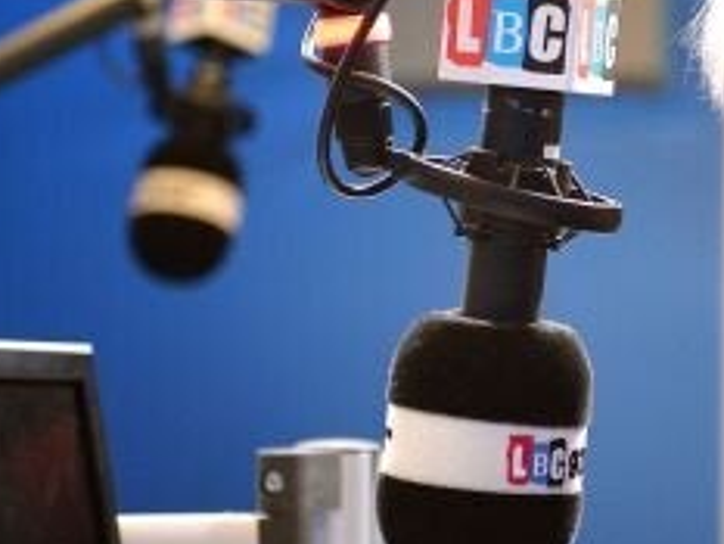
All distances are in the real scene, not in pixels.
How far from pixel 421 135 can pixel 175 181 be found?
74.7 inches

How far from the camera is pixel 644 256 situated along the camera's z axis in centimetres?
481

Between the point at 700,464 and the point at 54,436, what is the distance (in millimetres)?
3427

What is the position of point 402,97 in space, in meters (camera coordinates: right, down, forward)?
(0.02, -0.08, 1.26)

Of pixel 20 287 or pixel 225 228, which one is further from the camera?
pixel 20 287

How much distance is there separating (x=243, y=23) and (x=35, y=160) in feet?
7.81

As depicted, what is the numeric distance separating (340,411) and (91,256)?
60 centimetres

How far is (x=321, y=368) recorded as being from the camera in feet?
16.8

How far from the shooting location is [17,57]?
10.3 ft

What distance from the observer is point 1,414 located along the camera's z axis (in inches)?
56.5

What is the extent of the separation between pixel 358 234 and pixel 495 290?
378cm

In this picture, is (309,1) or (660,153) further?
(660,153)

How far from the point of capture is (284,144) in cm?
512

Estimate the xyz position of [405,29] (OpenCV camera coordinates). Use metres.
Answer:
(0.08, -0.42, 4.81)

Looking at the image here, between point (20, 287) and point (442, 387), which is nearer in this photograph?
point (442, 387)

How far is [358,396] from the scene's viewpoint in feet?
16.6

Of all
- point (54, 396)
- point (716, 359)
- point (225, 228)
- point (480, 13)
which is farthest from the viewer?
point (716, 359)

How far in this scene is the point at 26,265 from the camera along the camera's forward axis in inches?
212

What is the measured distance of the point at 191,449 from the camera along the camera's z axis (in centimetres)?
521

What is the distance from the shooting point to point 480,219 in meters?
1.26

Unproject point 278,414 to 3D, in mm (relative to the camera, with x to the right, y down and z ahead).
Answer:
(-155, 266, 5166)

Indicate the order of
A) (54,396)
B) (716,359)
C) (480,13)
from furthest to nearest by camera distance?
(716,359)
(54,396)
(480,13)

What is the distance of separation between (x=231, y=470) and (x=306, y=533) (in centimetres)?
356
